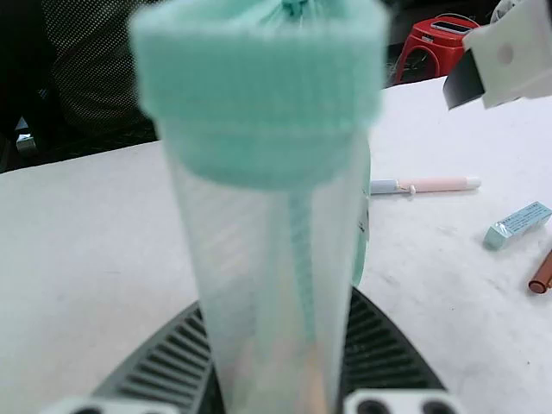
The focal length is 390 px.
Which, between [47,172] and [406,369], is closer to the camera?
[406,369]

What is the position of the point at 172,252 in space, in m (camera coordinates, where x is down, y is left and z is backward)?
(0.037, 0.083, -0.308)

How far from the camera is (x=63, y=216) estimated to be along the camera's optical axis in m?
0.361

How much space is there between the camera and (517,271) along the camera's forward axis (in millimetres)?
256

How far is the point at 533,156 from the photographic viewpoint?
33.2cm

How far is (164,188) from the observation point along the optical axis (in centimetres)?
36.7

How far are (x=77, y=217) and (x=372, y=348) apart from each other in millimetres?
319

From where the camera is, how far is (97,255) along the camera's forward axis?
0.318 m

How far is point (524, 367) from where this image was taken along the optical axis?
0.698 feet

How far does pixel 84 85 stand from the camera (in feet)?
2.267

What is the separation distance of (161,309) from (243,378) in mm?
166

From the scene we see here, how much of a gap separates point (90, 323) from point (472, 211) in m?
0.288

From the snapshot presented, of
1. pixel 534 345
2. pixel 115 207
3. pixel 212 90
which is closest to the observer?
pixel 212 90

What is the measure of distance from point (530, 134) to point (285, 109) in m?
0.341

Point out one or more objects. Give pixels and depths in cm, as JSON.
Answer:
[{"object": "pale blue block", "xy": [517, 223], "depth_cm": 26.7}]

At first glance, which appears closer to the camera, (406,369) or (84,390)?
(406,369)

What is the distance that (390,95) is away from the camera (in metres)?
0.432

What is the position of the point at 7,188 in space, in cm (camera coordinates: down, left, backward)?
(-1.7, 28.1, -40.6)
